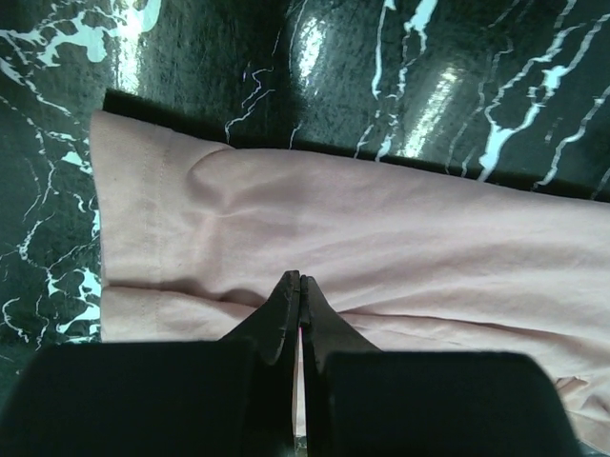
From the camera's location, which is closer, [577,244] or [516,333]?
[577,244]

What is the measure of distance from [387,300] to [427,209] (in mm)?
67

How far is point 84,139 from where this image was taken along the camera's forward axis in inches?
5.41

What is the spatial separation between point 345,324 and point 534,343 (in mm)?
237

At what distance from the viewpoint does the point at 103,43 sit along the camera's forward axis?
11.7 centimetres

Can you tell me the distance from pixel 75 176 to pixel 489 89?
0.551 feet

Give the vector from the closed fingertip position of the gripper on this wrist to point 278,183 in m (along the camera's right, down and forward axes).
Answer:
(-0.009, -0.039, 0.003)

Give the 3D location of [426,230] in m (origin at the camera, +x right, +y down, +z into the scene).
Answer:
(0.058, -0.001, 0.180)

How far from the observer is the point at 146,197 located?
0.473 feet

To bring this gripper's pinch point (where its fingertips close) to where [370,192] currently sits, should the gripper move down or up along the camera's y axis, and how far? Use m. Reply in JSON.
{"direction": "up", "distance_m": 0.036}

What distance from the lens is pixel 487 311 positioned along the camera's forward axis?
235 millimetres

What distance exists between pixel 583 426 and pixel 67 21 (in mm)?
571

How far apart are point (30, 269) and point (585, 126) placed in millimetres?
265

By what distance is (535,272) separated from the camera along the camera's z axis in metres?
0.21

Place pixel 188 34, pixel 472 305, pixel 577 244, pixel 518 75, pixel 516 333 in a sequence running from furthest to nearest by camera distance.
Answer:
pixel 516 333
pixel 472 305
pixel 577 244
pixel 518 75
pixel 188 34

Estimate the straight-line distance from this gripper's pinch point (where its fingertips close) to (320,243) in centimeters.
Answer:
3.2

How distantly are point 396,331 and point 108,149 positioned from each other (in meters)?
0.19

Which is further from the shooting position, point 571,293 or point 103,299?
point 571,293

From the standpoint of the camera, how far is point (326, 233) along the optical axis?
17.1 centimetres

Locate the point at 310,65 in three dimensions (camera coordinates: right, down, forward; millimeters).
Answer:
(1, -59, 131)

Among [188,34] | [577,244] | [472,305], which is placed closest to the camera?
[188,34]

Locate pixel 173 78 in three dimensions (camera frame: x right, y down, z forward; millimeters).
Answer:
(-46, -53, 127)

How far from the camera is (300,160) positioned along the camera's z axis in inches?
5.88

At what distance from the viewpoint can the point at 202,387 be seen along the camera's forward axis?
0.03 m

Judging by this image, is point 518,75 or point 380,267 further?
point 380,267

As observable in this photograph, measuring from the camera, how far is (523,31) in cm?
13.3

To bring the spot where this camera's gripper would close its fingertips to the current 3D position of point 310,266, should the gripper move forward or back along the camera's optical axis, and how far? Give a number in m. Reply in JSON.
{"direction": "forward", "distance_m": 0.037}
